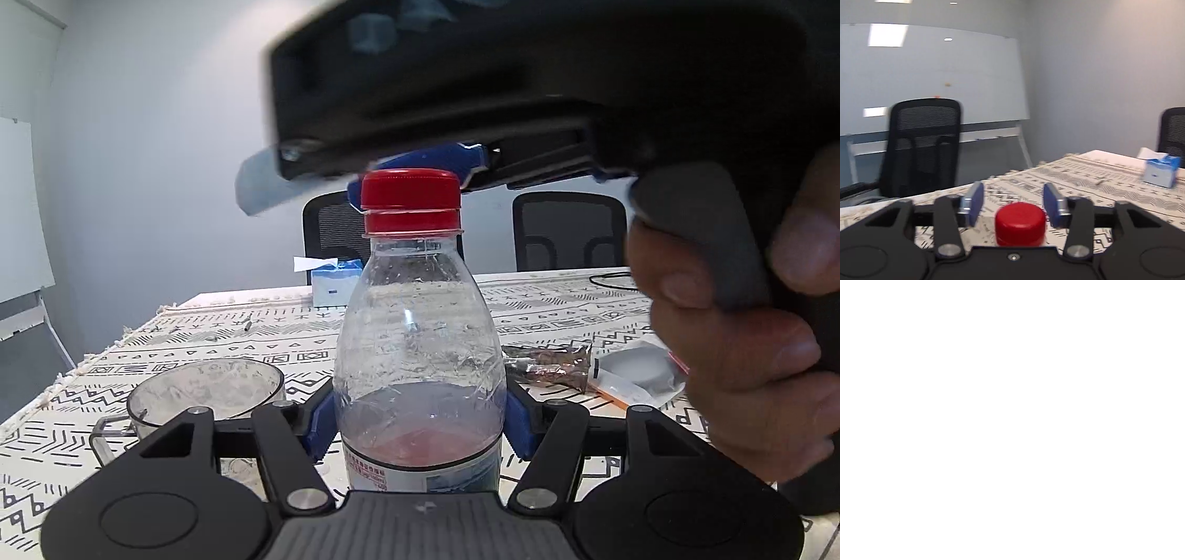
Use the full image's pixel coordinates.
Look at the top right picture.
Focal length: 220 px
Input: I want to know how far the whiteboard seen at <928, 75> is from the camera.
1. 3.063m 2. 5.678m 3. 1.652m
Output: 3
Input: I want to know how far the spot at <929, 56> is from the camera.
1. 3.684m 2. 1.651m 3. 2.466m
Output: 2
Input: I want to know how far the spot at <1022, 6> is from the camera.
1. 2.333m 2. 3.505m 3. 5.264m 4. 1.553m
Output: 1
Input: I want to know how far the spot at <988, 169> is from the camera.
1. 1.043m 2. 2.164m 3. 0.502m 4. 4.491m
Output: 2
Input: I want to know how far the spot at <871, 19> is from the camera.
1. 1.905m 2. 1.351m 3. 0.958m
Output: 2
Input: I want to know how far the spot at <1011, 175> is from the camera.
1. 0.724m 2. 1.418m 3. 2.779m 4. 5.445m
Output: 1
